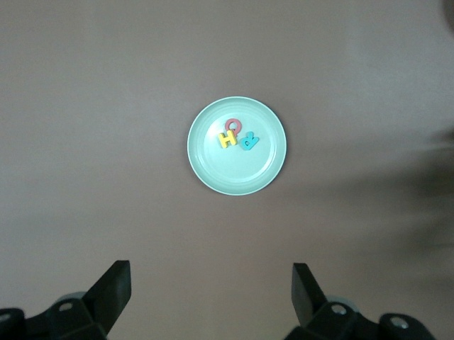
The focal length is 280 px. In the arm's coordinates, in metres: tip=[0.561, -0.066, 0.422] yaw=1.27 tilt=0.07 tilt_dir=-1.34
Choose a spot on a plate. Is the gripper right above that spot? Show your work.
Plate: at (242, 168)
Spot straight below the gripper: (237, 177)
Gap right in the image ≈ 0.010 m
Gap up in the image ≈ 0.019 m
Image right, in the arm's axes = (cos(yaw), sin(yaw)) = (cos(1.27), sin(1.27)) = (0.296, 0.955)
Image up, in the arm's axes = (-sin(yaw), cos(yaw)) = (-0.955, 0.296)
Move = gap right × image right + gap up × image up = 0.010 × (0.296, 0.955) + 0.019 × (-0.955, 0.296) = (-0.015, 0.015) m
Goal = tip + move = (0.561, -0.066) + (-0.015, 0.015) = (0.546, -0.051) m
Distance to move = √((-0.015)² + 0.015²) = 0.021 m
Lined up (within 0.02 m)? 0.021 ≥ 0.02, so no
